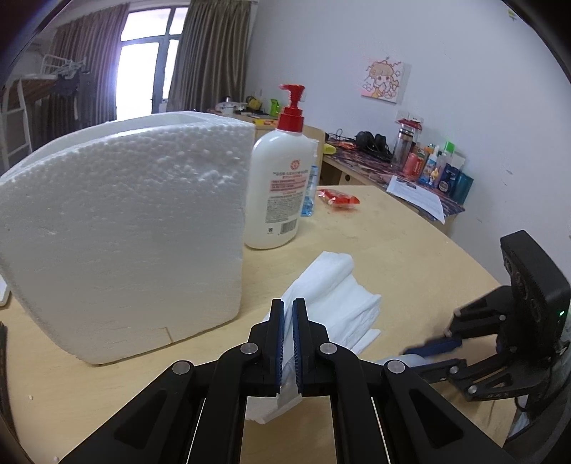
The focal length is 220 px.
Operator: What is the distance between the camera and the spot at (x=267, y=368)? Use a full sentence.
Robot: The camera is separated from the spot at (x=267, y=368) by 7.2 centimeters.
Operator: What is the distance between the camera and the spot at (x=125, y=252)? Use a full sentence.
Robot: The camera is separated from the spot at (x=125, y=252) by 9.1 centimeters.
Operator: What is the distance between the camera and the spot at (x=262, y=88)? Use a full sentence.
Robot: The camera is separated from the spot at (x=262, y=88) by 220.5 centimeters.
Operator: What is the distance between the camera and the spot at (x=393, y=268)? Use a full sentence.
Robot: The camera is separated from the spot at (x=393, y=268) by 29.6 centimeters.
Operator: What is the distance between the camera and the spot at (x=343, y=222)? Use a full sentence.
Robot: The camera is separated from the spot at (x=343, y=222) by 37.8 centimeters.
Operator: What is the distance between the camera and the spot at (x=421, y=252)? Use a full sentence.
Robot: The camera is separated from the spot at (x=421, y=252) by 34.9 centimeters.
